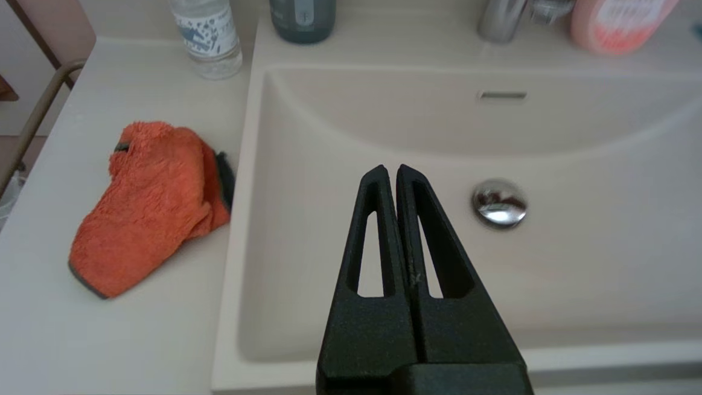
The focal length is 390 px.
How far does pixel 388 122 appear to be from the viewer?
498mm

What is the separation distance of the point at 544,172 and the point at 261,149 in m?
0.38

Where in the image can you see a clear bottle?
(204,24)

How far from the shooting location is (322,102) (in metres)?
0.47

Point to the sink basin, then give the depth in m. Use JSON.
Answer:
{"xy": [442, 130], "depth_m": 0.509}

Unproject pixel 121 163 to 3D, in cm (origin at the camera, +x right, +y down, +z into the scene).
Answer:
(-19.7, -2.9, 33.7)

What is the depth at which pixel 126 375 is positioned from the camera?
312mm

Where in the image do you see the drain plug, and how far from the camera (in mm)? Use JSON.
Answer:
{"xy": [499, 201], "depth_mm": 497}

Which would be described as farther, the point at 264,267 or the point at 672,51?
the point at 672,51

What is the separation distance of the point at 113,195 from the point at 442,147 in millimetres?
382

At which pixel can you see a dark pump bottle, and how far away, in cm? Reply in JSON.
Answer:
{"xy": [300, 6], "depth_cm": 42.3}

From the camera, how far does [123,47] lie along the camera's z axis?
1.728 feet

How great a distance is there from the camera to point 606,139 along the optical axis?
0.53 metres

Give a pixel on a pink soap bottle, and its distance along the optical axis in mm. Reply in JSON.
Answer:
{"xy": [626, 6], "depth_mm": 439}

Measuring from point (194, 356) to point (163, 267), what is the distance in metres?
0.09

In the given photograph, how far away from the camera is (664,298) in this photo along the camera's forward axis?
0.42 meters

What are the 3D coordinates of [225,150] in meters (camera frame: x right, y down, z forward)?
(-0.139, -0.053, 0.437)

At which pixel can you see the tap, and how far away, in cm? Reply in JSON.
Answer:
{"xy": [504, 6], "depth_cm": 46.2}

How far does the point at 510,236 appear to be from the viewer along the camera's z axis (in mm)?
479

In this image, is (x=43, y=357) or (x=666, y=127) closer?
(x=43, y=357)

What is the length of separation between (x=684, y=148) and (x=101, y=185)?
2.328 ft

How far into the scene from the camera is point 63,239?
0.37 meters
